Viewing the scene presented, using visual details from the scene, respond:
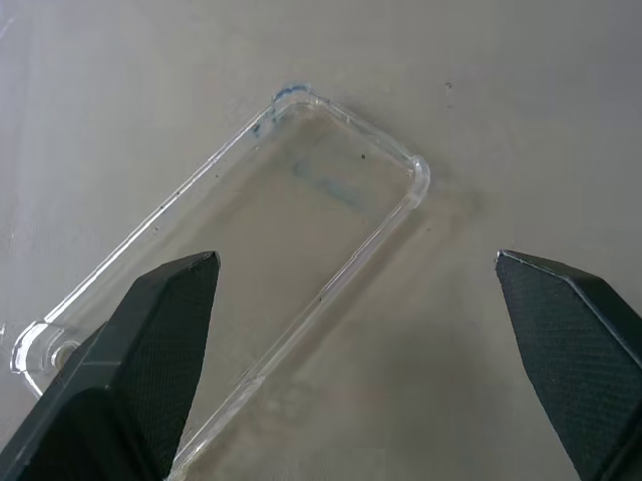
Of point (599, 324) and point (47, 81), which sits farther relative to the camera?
point (47, 81)

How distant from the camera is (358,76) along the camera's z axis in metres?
0.15

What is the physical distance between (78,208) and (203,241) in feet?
0.16

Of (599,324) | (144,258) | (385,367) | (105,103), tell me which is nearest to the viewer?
(599,324)

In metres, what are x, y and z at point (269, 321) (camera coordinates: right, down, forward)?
(-0.015, 0.024, 0.117)

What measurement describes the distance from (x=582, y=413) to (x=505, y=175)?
0.08 meters

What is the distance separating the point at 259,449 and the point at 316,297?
4.4cm

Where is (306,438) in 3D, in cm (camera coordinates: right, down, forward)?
(-0.4, 5.3, 10.4)

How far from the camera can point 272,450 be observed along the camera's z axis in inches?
4.10

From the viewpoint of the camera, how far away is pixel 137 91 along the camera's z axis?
0.507ft

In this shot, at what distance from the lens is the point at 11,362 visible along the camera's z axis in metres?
0.12

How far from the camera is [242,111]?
0.15 metres

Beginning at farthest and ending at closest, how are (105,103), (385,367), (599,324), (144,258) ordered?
(105,103) → (144,258) → (385,367) → (599,324)

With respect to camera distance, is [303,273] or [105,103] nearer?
[303,273]

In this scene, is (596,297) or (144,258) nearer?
(596,297)

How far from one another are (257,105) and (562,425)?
0.13 meters

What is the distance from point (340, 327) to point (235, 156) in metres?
0.07

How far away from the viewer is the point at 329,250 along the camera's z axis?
0.13 metres

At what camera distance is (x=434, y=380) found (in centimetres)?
9.8

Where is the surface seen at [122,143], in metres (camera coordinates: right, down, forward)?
(-0.073, -0.036, 0.146)

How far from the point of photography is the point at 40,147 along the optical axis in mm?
148

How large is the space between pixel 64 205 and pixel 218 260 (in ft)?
0.22

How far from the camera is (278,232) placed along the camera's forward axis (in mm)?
130
